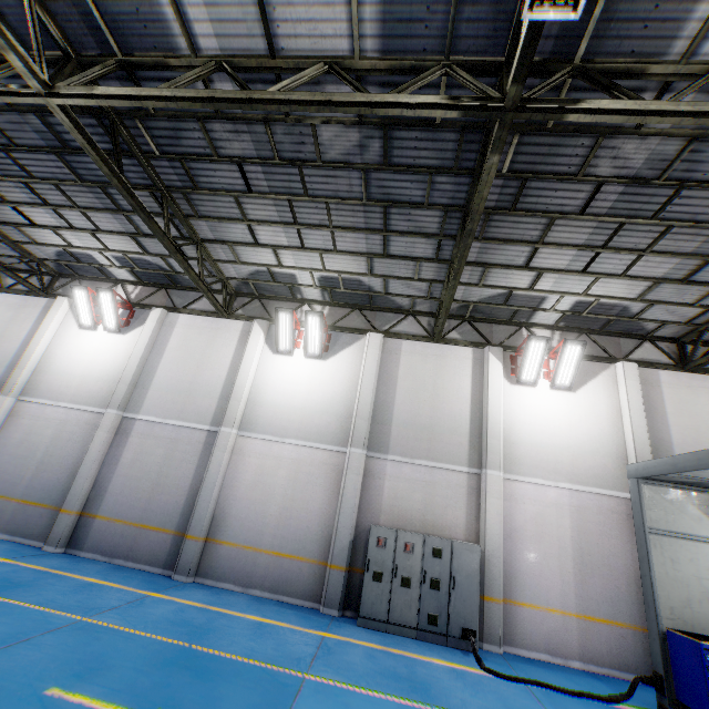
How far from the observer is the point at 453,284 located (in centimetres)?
887

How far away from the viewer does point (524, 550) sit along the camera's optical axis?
934cm

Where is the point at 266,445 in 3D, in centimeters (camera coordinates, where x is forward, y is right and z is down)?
(1094, -272, 282)

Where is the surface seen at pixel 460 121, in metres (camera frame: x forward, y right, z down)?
(6.41, 1.91, -4.22)

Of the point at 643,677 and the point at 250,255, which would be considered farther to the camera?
the point at 250,255

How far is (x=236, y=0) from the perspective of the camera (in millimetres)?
5359

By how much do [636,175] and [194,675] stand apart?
11215 millimetres

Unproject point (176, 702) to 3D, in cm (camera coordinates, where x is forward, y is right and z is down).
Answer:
(436, -219, 429)

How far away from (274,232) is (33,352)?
10.2 meters

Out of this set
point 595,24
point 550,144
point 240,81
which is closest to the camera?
point 595,24

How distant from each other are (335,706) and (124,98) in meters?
9.79

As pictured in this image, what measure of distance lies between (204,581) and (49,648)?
493 centimetres

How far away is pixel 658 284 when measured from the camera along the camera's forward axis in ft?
30.2

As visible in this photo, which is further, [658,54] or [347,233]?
[347,233]

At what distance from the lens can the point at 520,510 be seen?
383 inches

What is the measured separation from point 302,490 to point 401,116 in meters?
9.46

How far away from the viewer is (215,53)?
6070mm

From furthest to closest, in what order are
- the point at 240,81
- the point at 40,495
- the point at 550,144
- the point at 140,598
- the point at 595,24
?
the point at 40,495 > the point at 140,598 > the point at 550,144 > the point at 240,81 > the point at 595,24

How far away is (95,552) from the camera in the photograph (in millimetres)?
10062

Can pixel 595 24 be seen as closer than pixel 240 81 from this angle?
Yes

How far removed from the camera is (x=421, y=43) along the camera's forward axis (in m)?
5.46

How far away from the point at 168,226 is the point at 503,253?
28.9ft

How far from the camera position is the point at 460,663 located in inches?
287
